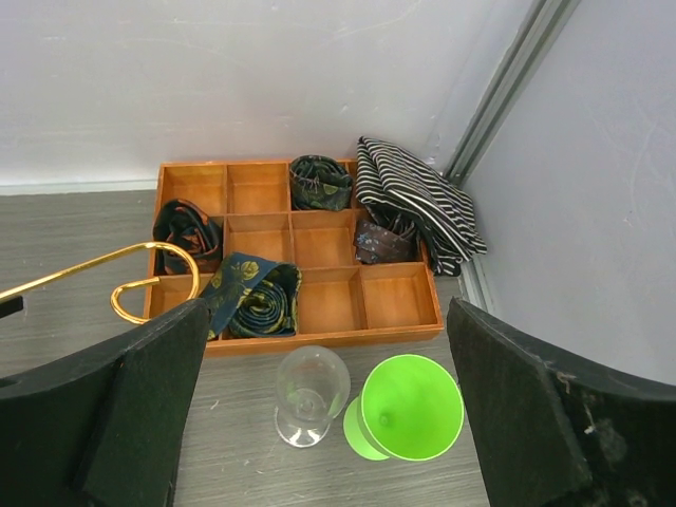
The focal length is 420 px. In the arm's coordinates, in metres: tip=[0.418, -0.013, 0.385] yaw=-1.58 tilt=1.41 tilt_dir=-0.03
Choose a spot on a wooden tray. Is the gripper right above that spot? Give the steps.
Wooden tray: at (353, 303)
Going straight down, the gripper lands at: (304, 409)
Error right in the picture ≈ 0.065 m
Error up in the picture ≈ 0.162 m
Picture right, in the arm's axes = (cos(yaw), sin(yaw)) = (cos(-1.58), sin(-1.58)) = (-0.009, -1.000)
Picture up, in the arm's axes = (-sin(yaw), cos(yaw)) = (1.000, -0.009)
Move = error right × picture right + error up × picture up = 0.065 × (-0.009, -1.000) + 0.162 × (1.000, -0.009) = (0.161, -0.066) m
New position = tip + move = (0.418, -0.013) + (0.161, -0.066) = (0.579, -0.079) m
Length of the move = √(0.161² + (-0.066)²) = 0.174 m
Lined up (within 0.02 m)? 0.174 ≥ 0.02, so no
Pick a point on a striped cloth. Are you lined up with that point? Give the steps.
Striped cloth: at (395, 182)
Going straight down, the gripper lands at: (304, 409)
Error right in the picture ≈ 0.101 m
Error up in the picture ≈ 0.266 m
Picture right, in the arm's axes = (cos(yaw), sin(yaw)) = (cos(-1.58), sin(-1.58)) = (-0.009, -1.000)
Picture up, in the arm's axes = (-sin(yaw), cos(yaw)) = (1.000, -0.009)
Move = error right × picture right + error up × picture up = 0.101 × (-0.009, -1.000) + 0.266 × (1.000, -0.009) = (0.265, -0.103) m
New position = tip + move = (0.418, -0.013) + (0.265, -0.103) = (0.683, -0.116) m
Length of the move = √(0.265² + (-0.103)²) = 0.284 m
Lined up (within 0.02 m)? 0.284 ≥ 0.02, so no
